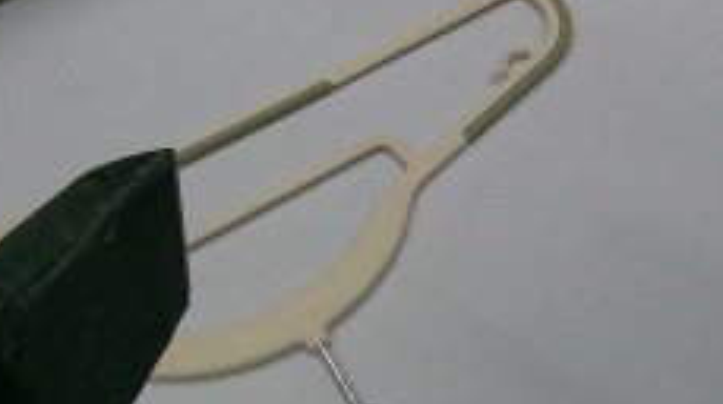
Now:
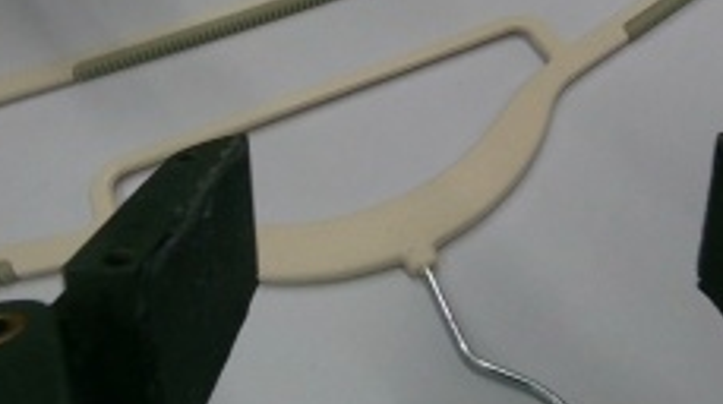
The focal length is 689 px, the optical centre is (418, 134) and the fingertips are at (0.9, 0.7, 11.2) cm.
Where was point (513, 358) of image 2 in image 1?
[392, 403]
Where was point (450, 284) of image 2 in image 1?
[342, 356]
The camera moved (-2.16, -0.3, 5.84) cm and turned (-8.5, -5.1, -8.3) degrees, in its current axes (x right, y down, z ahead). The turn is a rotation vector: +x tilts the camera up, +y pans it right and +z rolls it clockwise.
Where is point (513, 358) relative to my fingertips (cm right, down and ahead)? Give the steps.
Match in image 1: (392, 403)
Lens distortion: small
Without the rotation = (392, 403) rotated by (8.5, 5.1, 8.3) degrees = (423, 289)
Disparity in x = 423 - 513 = -90 px
Pixels from centre = 423 - 418 = 5 px
Depth = (focal length * move right - pixels from centre * move ahead) / disparity = (689 * (-2.16) - 5 * 5.84) / (-90) = (-1488.24 - 29.2) / (-90) = -1517.44 / (-90) = 16.9 cm
Right of the camera = (x - centre x) * depth / focal length = (513 - 418) * 16.9 / 689 = 2.3 cm
Down from the camera = (y - centre y) * depth / focal length = (358 - 134) * 16.9 / 689 = 5.5 cm
Offset = (right, down, depth) - fingertips = (2.3, 5.5, 16.9) - (0.9, 0.7, 11.2) = (1.4, 4.8, 5.7) cm
Between the fingers? no
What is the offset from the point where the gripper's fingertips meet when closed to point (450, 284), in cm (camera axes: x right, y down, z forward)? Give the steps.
Match in image 1: (342, 356)
Lens distortion: small
Without the rotation = (342, 356) rotated by (8.5, 5.1, 8.3) degrees = (382, 238)
Disparity in x = 382 - 450 = -68 px
Pixels from centre = 382 - 418 = -36 px
Depth = (focal length * move right - pixels from centre * move ahead) / disparity = (689 * (-2.16) - (-36) * 5.84) / (-68) = (-1488.24 - (-210.24)) / (-68) = -1278 / (-68) = 18.8 cm
Right of the camera = (x - centre x) * depth / focal length = (450 - 418) * 18.8 / 689 = 0.9 cm
Down from the camera = (y - centre y) * depth / focal length = (284 - 134) * 18.8 / 689 = 4.1 cm
Offset = (right, down, depth) - fingertips = (0.9, 4.1, 18.8) - (0.9, 0.7, 11.2) = (0.0, 3.4, 7.6) cm
Between the fingers? no
